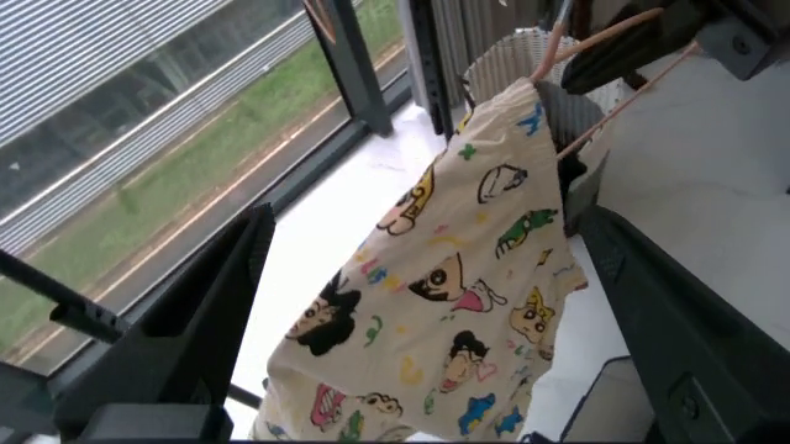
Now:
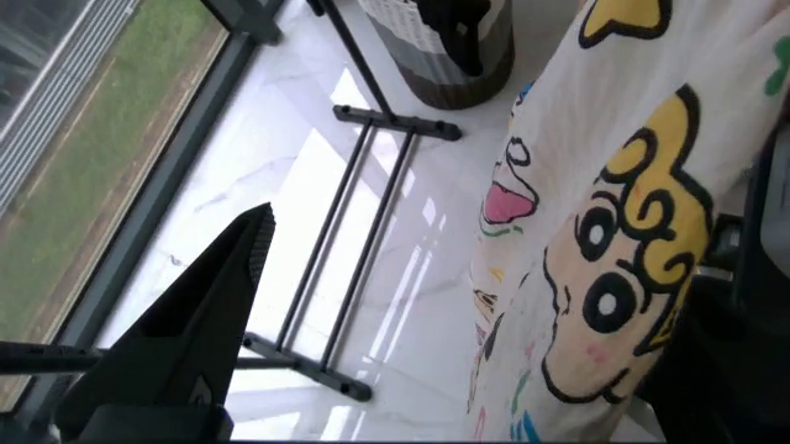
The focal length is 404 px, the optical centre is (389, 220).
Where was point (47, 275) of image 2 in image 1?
[106, 259]
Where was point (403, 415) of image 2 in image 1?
out of view
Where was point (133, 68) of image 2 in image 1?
[249, 113]
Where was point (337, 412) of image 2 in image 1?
out of view
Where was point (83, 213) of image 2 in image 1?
[158, 216]
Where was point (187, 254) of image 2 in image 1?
hidden
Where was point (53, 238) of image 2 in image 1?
[126, 229]
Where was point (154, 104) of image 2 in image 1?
[252, 145]
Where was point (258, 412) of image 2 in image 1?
out of view
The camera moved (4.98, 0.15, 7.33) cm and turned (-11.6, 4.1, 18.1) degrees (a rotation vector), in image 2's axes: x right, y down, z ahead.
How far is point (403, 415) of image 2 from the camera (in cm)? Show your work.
Same point in image 1: out of view, so can't triangulate
Estimated depth ≈ 92.1 cm
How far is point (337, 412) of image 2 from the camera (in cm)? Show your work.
Same point in image 1: out of view, so can't triangulate
Estimated depth ≈ 96.0 cm
